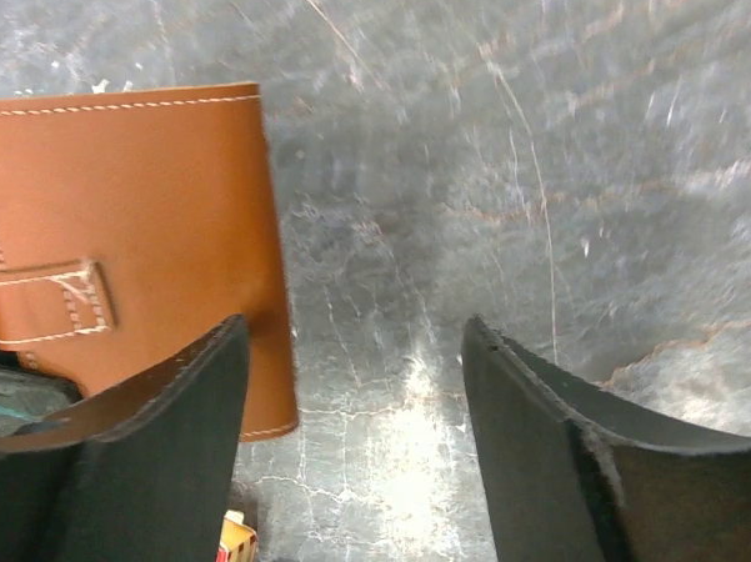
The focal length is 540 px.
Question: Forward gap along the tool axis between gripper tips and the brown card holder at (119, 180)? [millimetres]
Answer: 18 mm

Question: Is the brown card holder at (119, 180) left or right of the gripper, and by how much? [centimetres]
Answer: 5.8 cm to the left

